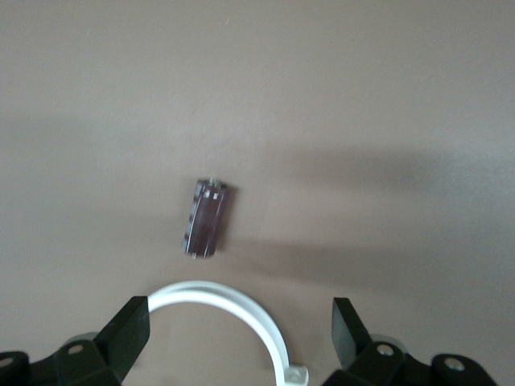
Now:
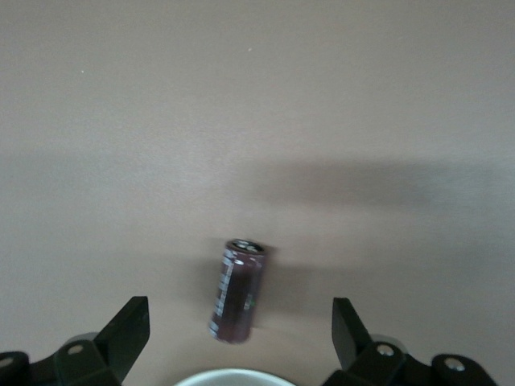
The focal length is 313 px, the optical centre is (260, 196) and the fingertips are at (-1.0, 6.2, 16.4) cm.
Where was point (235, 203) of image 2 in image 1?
[209, 150]
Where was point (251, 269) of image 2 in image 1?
[216, 201]
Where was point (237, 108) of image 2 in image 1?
[215, 71]
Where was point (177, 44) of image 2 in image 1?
[168, 12]
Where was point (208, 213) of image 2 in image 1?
[187, 157]
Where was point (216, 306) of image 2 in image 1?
[187, 228]
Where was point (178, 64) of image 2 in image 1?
[168, 30]
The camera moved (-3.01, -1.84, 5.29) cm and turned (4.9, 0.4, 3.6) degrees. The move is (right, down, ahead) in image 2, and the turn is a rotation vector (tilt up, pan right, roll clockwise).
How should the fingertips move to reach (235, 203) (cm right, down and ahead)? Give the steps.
In image 1: (209, 150)
Lens distortion: small
Without the rotation = (209, 150) rotated by (-4.9, -0.4, -3.6) degrees = (205, 180)
Shift in x = 205 - 235 = -30 px
Pixels from centre = 205 - 260 = -55 px
Depth = (focal length * move right - pixels from centre * move ahead) / shift = (313 * (-3.01) - (-55) * 5.29) / (-30) = (-942.13 - (-290.95)) / (-30) = -651.18 / (-30) = 21.7 cm
Right of the camera = (x - centre x) * depth / focal length = (235 - 260) * 21.7 / 313 = -1.7 cm
Down from the camera = (y - centre y) * depth / focal length = (203 - 196) * 21.7 / 313 = 0.5 cm
Offset = (right, down, depth) - fingertips = (-1.7, 0.5, 21.7) - (-1.0, 6.2, 16.4) = (-0.7, -5.7, 5.3) cm
Between the fingers? no
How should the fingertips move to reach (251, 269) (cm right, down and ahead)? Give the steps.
In image 1: (216, 201)
Lens distortion: small
Without the rotation = (216, 201) rotated by (-4.9, -0.4, -3.6) degrees = (215, 231)
Shift in y = 231 - 269 = -38 px
Pixels from centre = 231 - 196 = 35 px
Depth = (focal length * move down - pixels from centre * move ahead) / shift = (313 * (-1.84) - 35 * 5.29) / (-38) = (-575.92 - 185.15) / (-38) = -761.07 / (-38) = 20.0 cm
Right of the camera = (x - centre x) * depth / focal length = (251 - 260) * 20.0 / 313 = -0.6 cm
Down from the camera = (y - centre y) * depth / focal length = (269 - 196) * 20.0 / 313 = 4.7 cm
Offset = (right, down, depth) - fingertips = (-0.6, 4.7, 20.0) - (-1.0, 6.2, 16.4) = (0.4, -1.5, 3.6) cm
Between the fingers? no
